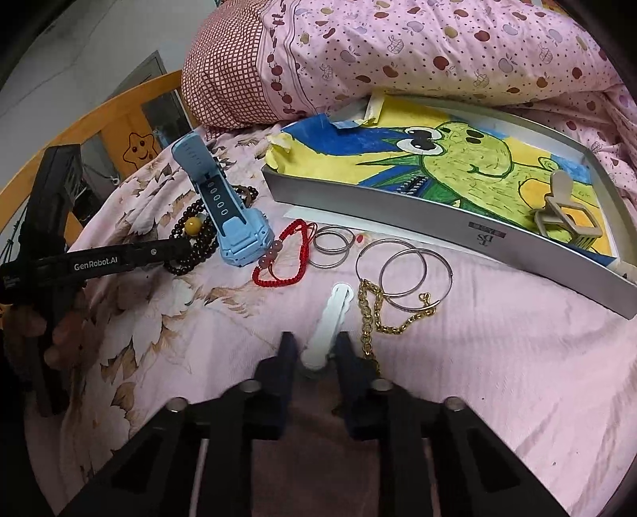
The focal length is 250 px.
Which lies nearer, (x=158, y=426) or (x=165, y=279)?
(x=158, y=426)

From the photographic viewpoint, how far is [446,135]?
0.232 meters

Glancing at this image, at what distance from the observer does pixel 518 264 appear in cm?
11.3

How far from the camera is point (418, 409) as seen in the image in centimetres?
6.7

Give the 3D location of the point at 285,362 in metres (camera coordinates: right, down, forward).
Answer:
(-0.012, 0.035, 0.094)

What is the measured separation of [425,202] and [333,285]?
74mm

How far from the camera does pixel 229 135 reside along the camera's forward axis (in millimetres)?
399

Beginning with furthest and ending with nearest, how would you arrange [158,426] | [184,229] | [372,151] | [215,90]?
[215,90] → [372,151] → [184,229] → [158,426]

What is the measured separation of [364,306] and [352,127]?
0.802ft

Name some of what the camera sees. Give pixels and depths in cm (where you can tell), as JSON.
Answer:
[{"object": "silver hoops", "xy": [402, 271]}, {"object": "white clip", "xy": [331, 322], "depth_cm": 12.4}, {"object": "bedspread", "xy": [518, 358]}, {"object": "tray", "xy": [438, 215], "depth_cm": 12.8}, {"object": "gold chain", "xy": [374, 314]}]

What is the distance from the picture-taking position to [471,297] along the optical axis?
11.6cm

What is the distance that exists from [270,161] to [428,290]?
0.166 meters

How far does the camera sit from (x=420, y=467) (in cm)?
4.2

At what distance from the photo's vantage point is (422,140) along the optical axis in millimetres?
233

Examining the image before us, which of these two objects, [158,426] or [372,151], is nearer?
[158,426]

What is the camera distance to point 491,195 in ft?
0.517

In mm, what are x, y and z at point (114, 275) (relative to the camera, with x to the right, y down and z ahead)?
(-222, -2, 204)

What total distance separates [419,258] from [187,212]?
205 millimetres
